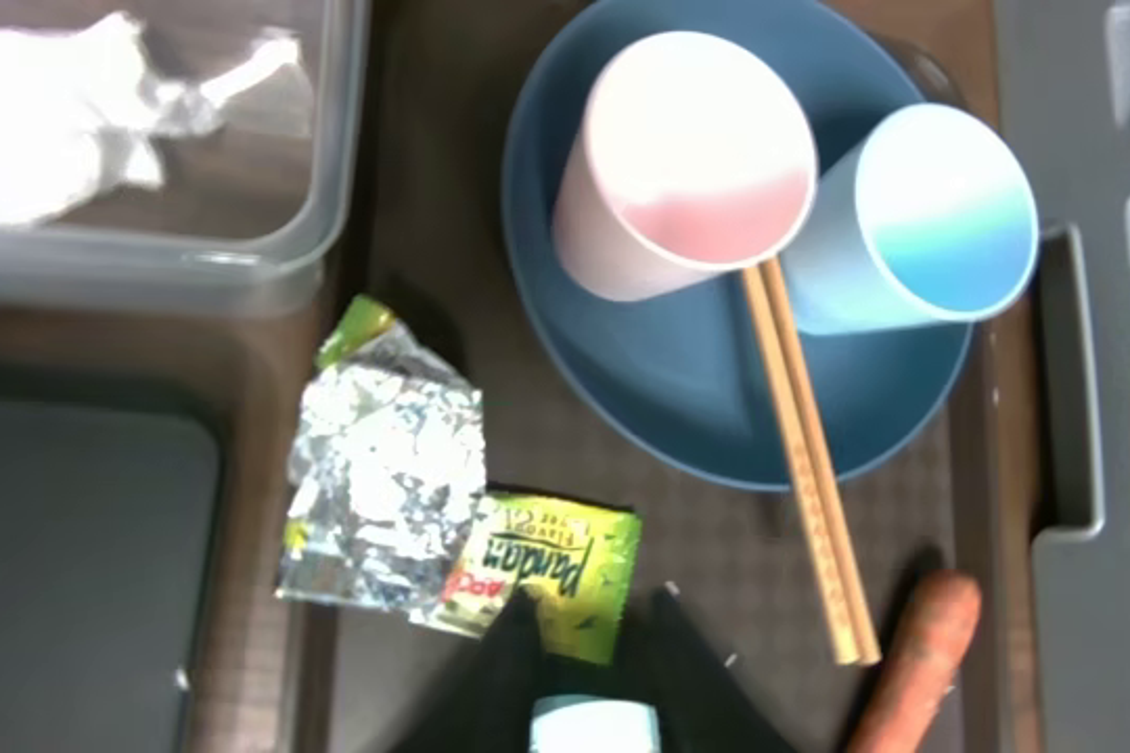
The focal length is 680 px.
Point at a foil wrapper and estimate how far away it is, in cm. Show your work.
Location: (386, 467)
Edges: (363, 608), (410, 334)
Apparent span = sqrt((410 - 363)^2 + (608 - 334)^2) = 278 px
Real span: about 9.4 cm
Distance from the camera = focal length * real span / apparent span = 680 * 9.4 / 278 = 23.0 cm
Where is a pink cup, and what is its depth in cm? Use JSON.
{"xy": [689, 185], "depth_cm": 24.1}
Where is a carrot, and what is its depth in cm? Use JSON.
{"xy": [940, 620], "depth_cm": 28.2}
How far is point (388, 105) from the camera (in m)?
0.267
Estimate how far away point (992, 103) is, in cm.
36.9
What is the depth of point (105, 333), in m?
0.227
